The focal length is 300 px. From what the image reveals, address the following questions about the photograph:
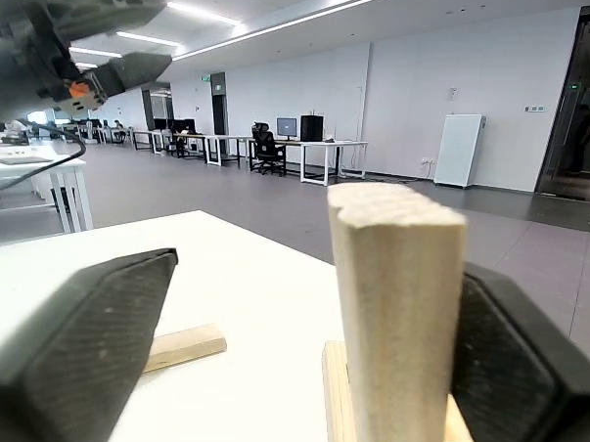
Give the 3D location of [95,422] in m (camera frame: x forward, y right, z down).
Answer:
(0.063, -0.044, 0.045)

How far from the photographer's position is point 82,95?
0.233m

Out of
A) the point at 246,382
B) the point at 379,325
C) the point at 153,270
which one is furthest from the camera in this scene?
the point at 246,382

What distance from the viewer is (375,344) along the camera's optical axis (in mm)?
66

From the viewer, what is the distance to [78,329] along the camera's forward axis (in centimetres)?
6.0

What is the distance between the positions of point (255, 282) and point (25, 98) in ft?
1.072

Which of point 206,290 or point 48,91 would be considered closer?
point 48,91

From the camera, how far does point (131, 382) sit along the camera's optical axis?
74mm

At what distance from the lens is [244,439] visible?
0.729 ft

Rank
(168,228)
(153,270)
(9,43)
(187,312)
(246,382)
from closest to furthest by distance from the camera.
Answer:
(153,270)
(9,43)
(246,382)
(187,312)
(168,228)

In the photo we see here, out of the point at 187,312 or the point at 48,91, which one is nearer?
the point at 48,91

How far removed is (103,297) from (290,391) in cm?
24.9

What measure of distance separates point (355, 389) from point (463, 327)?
0.106 ft

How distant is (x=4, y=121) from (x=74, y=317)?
0.871 ft

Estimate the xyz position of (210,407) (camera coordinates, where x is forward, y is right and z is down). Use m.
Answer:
(0.248, -0.073, 0.161)

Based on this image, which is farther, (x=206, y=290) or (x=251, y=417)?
(x=206, y=290)

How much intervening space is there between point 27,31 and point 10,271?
44.3 centimetres

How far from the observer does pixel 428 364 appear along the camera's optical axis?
0.216 feet

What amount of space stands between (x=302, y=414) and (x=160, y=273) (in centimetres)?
22.3

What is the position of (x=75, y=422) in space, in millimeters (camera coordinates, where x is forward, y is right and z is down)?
(58, -45, 41)

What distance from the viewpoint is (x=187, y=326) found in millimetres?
352

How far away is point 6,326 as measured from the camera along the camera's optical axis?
0.340 m

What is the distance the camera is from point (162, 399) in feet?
0.832
